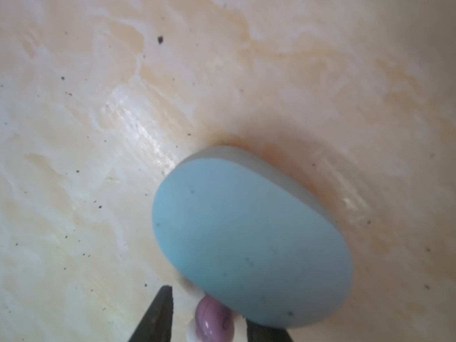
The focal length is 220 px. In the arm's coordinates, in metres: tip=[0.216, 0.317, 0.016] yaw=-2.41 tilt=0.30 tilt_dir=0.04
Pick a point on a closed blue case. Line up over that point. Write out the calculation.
Closed blue case: at (251, 238)
Where the gripper would land: (208, 299)
Gap right in the image: about 0.016 m
Gap up in the image: about 0.041 m
Image right, in the arm's axes = (cos(yaw), sin(yaw)) = (cos(-2.41), sin(-2.41)) = (-0.744, -0.668)
Image up, in the arm's axes = (-sin(yaw), cos(yaw)) = (0.668, -0.744)
Move = gap right * image right + gap up * image up = 0.016 * (-0.744, -0.668) + 0.041 * (0.668, -0.744) = (0.015, -0.041) m
New position = tip + move = (0.216, 0.317) + (0.015, -0.041) = (0.231, 0.276) m
Distance to move = sqrt(0.015^2 + (-0.041)^2) = 0.044 m
Lined up before moving (within 0.02 m)? 0.044 >= 0.02, so no
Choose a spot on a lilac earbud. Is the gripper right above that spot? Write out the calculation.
Lilac earbud: at (212, 327)
Where the gripper would land: (208, 299)
Gap right in the image: about 0.003 m
Gap up in the image: about -0.007 m
Image right, in the arm's axes = (cos(yaw), sin(yaw)) = (cos(-2.41), sin(-2.41)) = (-0.744, -0.668)
Image up, in the arm's axes = (-sin(yaw), cos(yaw)) = (0.668, -0.744)
Move = gap right * image right + gap up * image up = 0.003 * (-0.744, -0.668) + (-0.007) * (0.668, -0.744) = (-0.007, 0.003) m
New position = tip + move = (0.216, 0.317) + (-0.007, 0.003) = (0.209, 0.320) m
Distance to move = sqrt((-0.007)^2 + 0.003^2) = 0.008 m
Lined up (within 0.02 m)? 0.008 < 0.02, so yes
